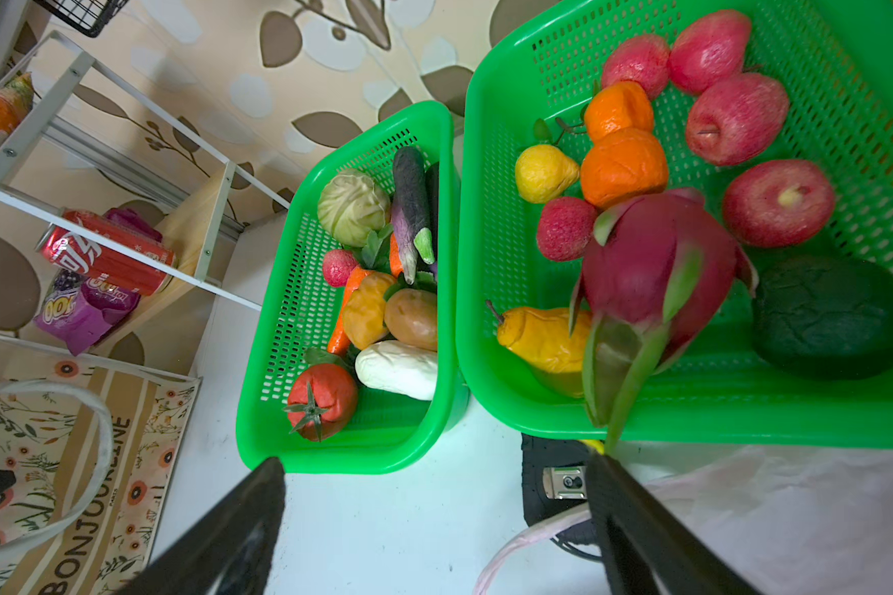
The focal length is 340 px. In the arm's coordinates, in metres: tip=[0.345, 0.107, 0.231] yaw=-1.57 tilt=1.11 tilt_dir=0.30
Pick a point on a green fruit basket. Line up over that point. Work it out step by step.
Green fruit basket: pixel (833, 37)
Spot straight below the gripper: (585, 495)
Gap right in the picture ≈ 0.214 m
Gap up in the picture ≈ 0.221 m
Picture right, in the arm's axes = (cos(yaw), sin(yaw)) = (cos(-1.57), sin(-1.57)) = (0.001, -1.000)
Picture up, in the arm's axes = (-sin(yaw), cos(yaw)) = (1.000, 0.001)
Move = gap right × picture right + gap up × picture up = 0.214 × (0.001, -1.000) + 0.221 × (1.000, 0.001) = (0.221, -0.214) m
Goal = tip + move = (0.345, 0.107) + (0.221, -0.214) = (0.566, -0.107) m
Distance to move = √(0.221² + (-0.214)²) = 0.308 m
Lined up to begin with (within 0.02 m)? 0.308 ≥ 0.02, so no
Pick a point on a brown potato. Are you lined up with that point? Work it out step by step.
Brown potato: pixel (412, 305)
Spot straight below the gripper: (585, 495)
Gap right in the picture ≈ -0.117 m
Gap up in the picture ≈ 0.154 m
Picture right, in the arm's axes = (cos(yaw), sin(yaw)) = (cos(-1.57), sin(-1.57)) = (0.001, -1.000)
Picture up, in the arm's axes = (-sin(yaw), cos(yaw)) = (1.000, 0.001)
Move = gap right × picture right + gap up × picture up = -0.117 × (0.001, -1.000) + 0.154 × (1.000, 0.001) = (0.154, 0.117) m
Goal = tip + move = (0.345, 0.107) + (0.154, 0.117) = (0.499, 0.224) m
Distance to move = √(0.154² + 0.117²) = 0.193 m
Lined up (within 0.02 m)? 0.193 ≥ 0.02, so no
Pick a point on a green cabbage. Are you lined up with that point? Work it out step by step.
Green cabbage: pixel (354, 203)
Spot straight below the gripper: (585, 495)
Gap right in the picture ≈ -0.190 m
Gap up in the picture ≈ 0.296 m
Picture right, in the arm's axes = (cos(yaw), sin(yaw)) = (cos(-1.57), sin(-1.57)) = (0.001, -1.000)
Picture up, in the arm's axes = (-sin(yaw), cos(yaw)) = (1.000, 0.001)
Move = gap right × picture right + gap up × picture up = -0.190 × (0.001, -1.000) + 0.296 × (1.000, 0.001) = (0.296, 0.190) m
Goal = tip + move = (0.345, 0.107) + (0.296, 0.190) = (0.641, 0.297) m
Distance to move = √(0.296² + 0.190²) = 0.352 m
Lined up (within 0.02 m)? 0.352 ≥ 0.02, so no
